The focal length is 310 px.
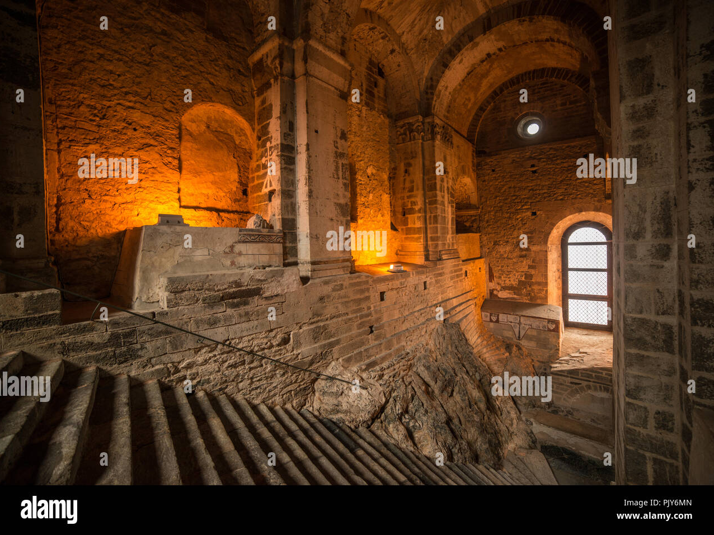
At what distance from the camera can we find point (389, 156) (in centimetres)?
823

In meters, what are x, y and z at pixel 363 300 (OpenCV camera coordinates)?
(0.11, 0.56, 5.17)

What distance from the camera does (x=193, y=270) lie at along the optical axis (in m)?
3.45

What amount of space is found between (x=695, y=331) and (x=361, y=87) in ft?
24.2

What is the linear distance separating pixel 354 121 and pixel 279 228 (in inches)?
165

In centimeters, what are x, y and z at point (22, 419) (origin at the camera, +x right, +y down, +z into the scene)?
(-207, 94, 188)

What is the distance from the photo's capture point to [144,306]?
10.8 feet

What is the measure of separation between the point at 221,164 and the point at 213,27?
2190mm

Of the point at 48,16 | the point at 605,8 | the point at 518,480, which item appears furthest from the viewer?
the point at 605,8

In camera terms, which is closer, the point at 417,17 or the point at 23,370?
the point at 23,370

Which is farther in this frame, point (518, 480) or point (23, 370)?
point (518, 480)

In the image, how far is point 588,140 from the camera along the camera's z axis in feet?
29.7

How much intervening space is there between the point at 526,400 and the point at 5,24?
948cm

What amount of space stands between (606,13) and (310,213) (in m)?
6.55

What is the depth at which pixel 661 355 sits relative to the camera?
2.68m

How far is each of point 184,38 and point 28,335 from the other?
467 cm

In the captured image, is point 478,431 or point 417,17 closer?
point 478,431

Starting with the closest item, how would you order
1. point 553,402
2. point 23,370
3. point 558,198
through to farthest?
point 23,370, point 553,402, point 558,198

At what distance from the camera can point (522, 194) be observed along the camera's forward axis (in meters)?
10.2

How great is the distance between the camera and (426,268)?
7.08 meters

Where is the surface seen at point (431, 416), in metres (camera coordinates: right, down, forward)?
(1.15, 2.29, 4.69)

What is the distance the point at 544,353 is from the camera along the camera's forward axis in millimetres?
8094

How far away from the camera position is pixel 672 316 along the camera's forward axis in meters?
2.63
